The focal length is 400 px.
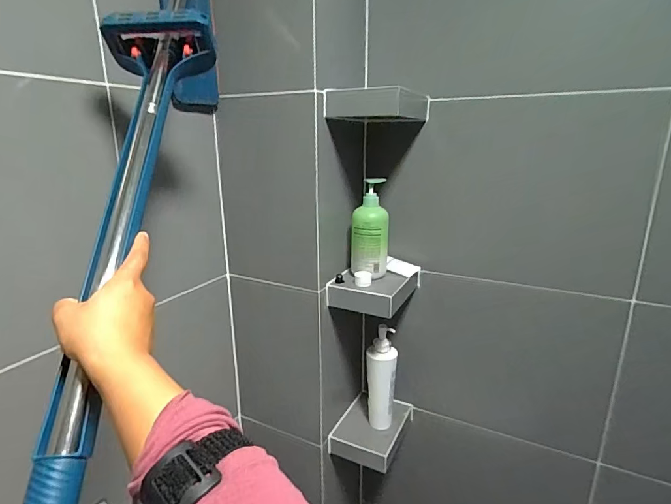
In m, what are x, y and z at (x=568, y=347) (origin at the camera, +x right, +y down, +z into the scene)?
(0.616, 0.253, 1.056)

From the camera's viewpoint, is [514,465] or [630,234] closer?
[630,234]

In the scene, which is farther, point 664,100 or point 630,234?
point 630,234

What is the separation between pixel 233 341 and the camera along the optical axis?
101.6 cm

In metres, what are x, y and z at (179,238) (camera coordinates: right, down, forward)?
(-0.349, -0.030, 0.893)

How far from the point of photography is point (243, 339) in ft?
3.323

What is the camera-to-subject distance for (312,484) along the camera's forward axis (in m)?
1.042

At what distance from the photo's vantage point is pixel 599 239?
941 mm

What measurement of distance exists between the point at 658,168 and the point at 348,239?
617mm

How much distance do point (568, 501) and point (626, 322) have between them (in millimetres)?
499

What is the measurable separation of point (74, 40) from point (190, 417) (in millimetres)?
626

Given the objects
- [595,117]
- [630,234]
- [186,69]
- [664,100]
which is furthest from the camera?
[595,117]

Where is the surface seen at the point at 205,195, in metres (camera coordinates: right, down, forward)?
(-0.295, -0.128, 0.903)

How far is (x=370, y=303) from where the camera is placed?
0.869 meters

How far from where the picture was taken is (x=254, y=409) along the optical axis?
1.054m

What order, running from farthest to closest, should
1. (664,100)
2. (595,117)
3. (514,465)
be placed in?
(514,465), (595,117), (664,100)

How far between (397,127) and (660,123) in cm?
50.5

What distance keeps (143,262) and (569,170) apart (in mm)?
1060

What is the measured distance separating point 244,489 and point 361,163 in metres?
0.865

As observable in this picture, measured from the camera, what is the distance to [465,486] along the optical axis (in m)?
1.190

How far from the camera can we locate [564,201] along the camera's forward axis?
1.117m

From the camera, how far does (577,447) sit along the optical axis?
1107mm

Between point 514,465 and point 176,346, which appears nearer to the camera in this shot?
point 176,346
